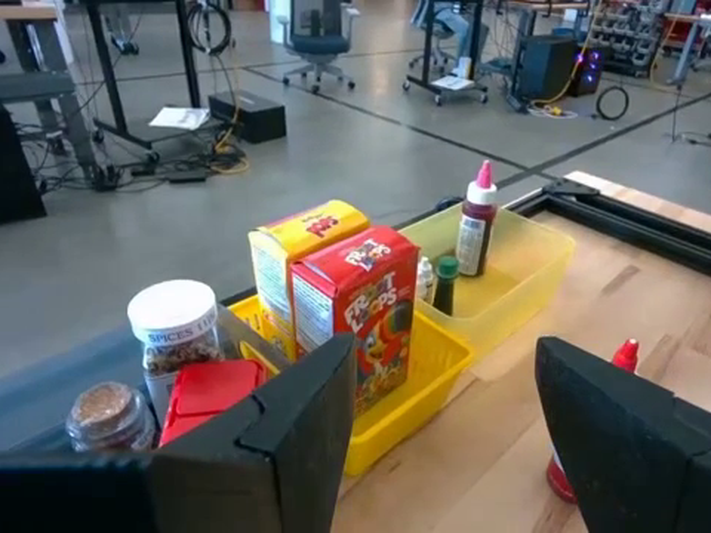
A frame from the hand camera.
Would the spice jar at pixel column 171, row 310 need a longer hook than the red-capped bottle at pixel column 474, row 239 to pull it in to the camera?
no
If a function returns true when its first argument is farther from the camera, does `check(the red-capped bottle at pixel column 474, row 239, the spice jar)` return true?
yes
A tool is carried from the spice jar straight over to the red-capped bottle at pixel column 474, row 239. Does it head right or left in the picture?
right
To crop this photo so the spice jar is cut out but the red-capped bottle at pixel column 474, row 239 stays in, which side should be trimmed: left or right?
left
